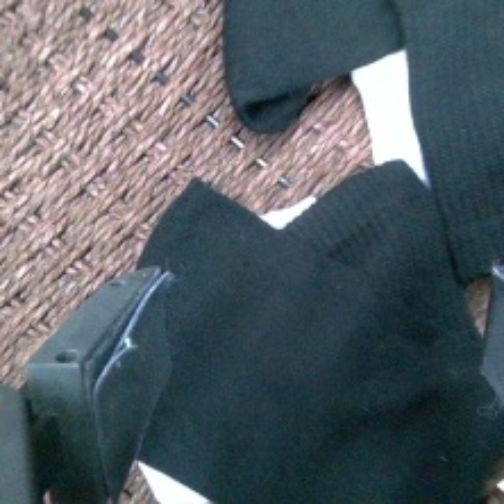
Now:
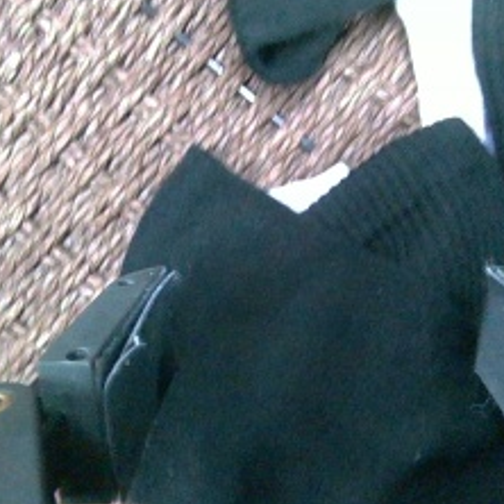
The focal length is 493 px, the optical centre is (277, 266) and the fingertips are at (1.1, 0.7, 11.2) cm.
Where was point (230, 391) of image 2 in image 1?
[219, 373]
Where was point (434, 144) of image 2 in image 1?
[383, 179]
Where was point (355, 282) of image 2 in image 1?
[320, 283]
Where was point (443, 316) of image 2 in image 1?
[392, 313]
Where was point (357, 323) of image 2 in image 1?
[322, 314]
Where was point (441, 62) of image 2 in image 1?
[388, 119]
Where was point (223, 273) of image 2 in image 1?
[213, 276]
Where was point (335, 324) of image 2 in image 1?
[304, 315]
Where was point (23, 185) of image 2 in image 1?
[55, 209]
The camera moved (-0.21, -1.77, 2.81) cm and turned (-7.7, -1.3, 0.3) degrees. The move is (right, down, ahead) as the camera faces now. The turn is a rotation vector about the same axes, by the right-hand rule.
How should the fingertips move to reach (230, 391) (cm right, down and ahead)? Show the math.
In image 1: (219, 373)
Lens distortion: small
With the camera's turn undone = (219, 373) rotated by (7.7, 1.3, -0.3) degrees = (232, 305)
Disparity in y = 305 − 391 = -86 px
Pixels from centre = 305 − 266 = 39 px
Depth = (focal length × move down − pixels from centre × move ahead) / disparity = (493 × (-1.77) − 39 × 2.81) / (-86) = (-872.61 − 109.59) / (-86) = -982.2 / (-86) = 11.4 cm
Right of the camera = (x − centre x) × depth / focal length = (230 − 277) × 11.4 / 493 = -1.1 cm
Down from the camera = (y − centre y) × depth / focal length = (391 − 266) × 11.4 / 493 = 2.9 cm
Offset = (right, down, depth) − fingertips = (-1.1, 2.9, 11.4) − (1.1, 0.7, 11.2) = (-2.2, 2.2, 0.2) cm
Between the fingers? no
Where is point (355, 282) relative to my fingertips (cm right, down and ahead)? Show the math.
In image 1: (320, 283)
Lens distortion: small
With the camera's turn undone = (320, 283) rotated by (7.7, 1.3, -0.3) degrees = (331, 216)
Disparity in y = 216 − 282 = -66 px
Pixels from centre = 216 − 266 = -50 px
Depth = (focal length × move down − pixels from centre × move ahead) / disparity = (493 × (-1.77) − (-50) × 2.81) / (-66) = (-872.61 − (-140.5)) / (-66) = -732.11 / (-66) = 11.1 cm
Right of the camera = (x − centre x) × depth / focal length = (355 − 277) × 11.1 / 493 = 1.8 cm
Down from the camera = (y − centre y) × depth / focal length = (282 − 266) × 11.1 / 493 = 0.4 cm
Offset = (right, down, depth) − fingertips = (1.8, 0.4, 11.1) − (1.1, 0.7, 11.2) = (0.7, -0.3, -0.1) cm
Between the fingers? yes
